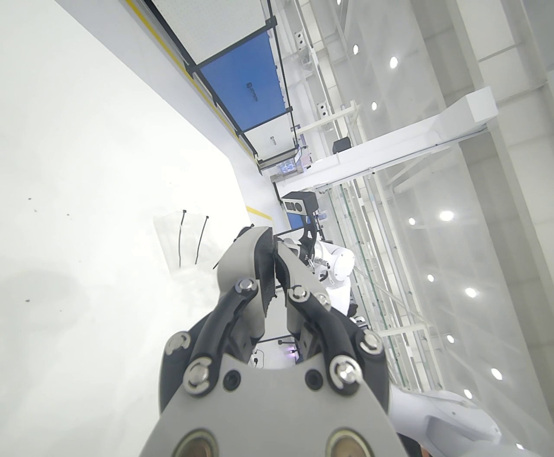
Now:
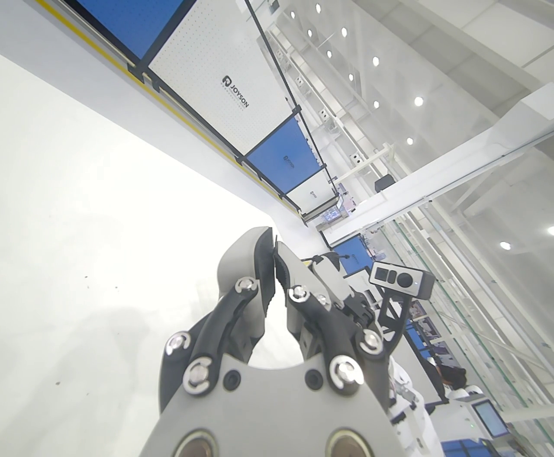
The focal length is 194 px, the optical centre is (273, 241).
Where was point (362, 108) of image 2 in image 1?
[341, 49]
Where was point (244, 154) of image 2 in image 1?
[197, 62]
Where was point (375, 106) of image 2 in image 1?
[353, 51]
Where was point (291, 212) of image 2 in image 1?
[247, 155]
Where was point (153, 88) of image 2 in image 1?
out of view
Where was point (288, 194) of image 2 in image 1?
[246, 133]
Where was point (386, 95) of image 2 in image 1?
[367, 41]
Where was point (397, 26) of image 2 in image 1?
out of view
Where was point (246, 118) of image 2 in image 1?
[206, 13]
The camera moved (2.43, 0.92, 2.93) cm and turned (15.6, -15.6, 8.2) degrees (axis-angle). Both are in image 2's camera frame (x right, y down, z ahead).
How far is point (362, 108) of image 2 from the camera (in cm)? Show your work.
Same point in image 1: (341, 49)
Lens distortion: small
With the camera's turn undone = (341, 49) rotated by (-15.6, 15.6, -8.2) degrees = (362, 110)
Parallax in y = 110 − 108 = 2 px, too small to triangulate
Depth ≈ 502.0 cm
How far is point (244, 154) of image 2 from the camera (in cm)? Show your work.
Same point in image 1: (197, 62)
Lens distortion: small
With the camera's turn undone = (197, 62) rotated by (-15.6, 15.6, -8.2) degrees = (245, 156)
Parallax in y = 156 − 154 = 2 px, too small to triangulate
Depth ≈ 241.3 cm
